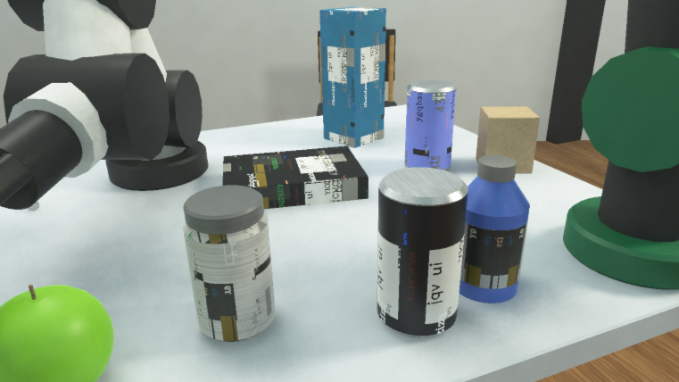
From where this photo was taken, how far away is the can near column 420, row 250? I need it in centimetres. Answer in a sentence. I'd say 36.5 cm.
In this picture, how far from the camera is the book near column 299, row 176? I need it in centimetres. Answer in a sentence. That's 63.6 cm.
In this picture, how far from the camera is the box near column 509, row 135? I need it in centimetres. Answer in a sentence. I'd say 69.0 cm.
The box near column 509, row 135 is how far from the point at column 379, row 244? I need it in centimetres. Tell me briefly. Just about 37.7 cm.
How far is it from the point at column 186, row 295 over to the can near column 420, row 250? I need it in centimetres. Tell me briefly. approx 22.5 cm
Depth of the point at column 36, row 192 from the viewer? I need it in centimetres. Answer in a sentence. I'd estimate 40.0 cm.
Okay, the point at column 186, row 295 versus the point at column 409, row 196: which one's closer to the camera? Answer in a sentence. The point at column 409, row 196 is closest.
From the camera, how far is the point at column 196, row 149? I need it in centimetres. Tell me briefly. Maybe 72.6 cm.
